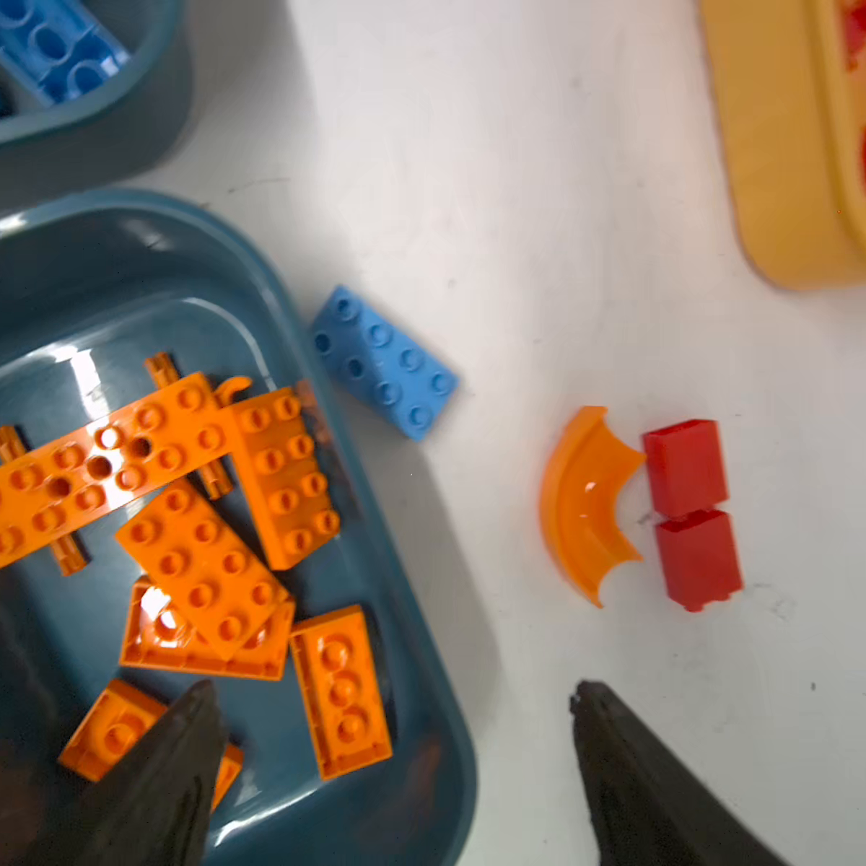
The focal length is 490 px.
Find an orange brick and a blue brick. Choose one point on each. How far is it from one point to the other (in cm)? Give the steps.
Orange brick: at (333, 654), depth ≈ 21.0 cm
Blue brick: at (376, 359), depth ≈ 20.1 cm
Gap across the image ≈ 12.0 cm
Depth gap = 21.0 − 20.1 = 0.9 cm
Total distance = √(gap across the image² + depth gap²) = √(12.0² + 0.9²) = 12.0 cm
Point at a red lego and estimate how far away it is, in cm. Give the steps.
Pixel: (703, 575)
Opposite edges: (690, 515), (708, 602)
Size in pixels = √((708 − 690)² + (602 − 515)²) = 89 px
Physical size ≈ 4.2 cm
Distance from the camera = focal length × physical size ÷ size in pixels = 490 × 4.2 ÷ 89 = 23.1 cm
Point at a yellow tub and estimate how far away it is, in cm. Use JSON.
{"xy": [799, 106], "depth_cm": 19.5}
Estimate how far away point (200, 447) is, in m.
0.182
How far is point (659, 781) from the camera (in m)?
0.065
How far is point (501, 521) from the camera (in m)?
0.236
